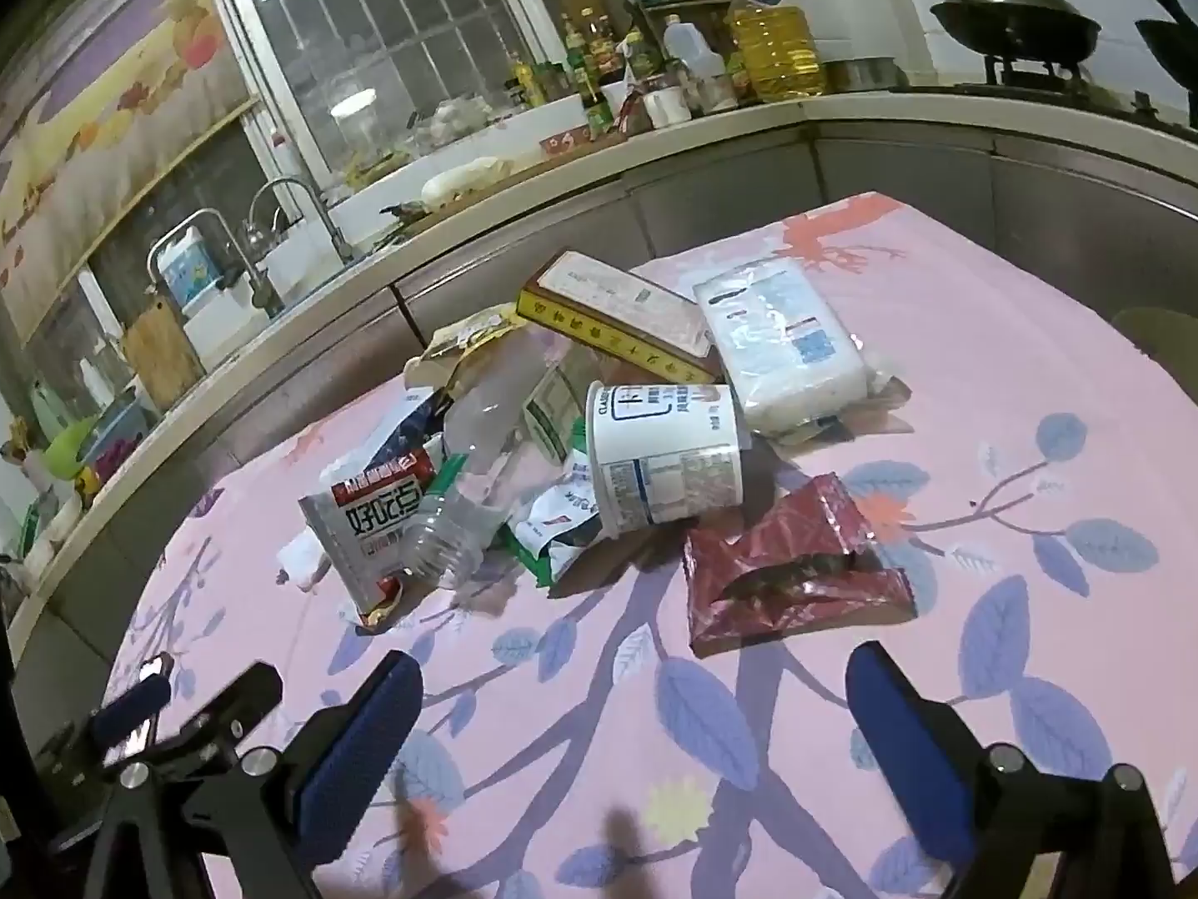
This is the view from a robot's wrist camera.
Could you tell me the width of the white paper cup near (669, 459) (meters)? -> 0.058
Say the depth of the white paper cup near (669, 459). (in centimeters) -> 19.3
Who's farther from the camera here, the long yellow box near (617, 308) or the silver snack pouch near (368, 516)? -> long yellow box
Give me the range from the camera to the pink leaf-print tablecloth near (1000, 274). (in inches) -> 10.7
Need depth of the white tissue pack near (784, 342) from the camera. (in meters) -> 0.224
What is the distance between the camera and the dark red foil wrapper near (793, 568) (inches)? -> 6.7
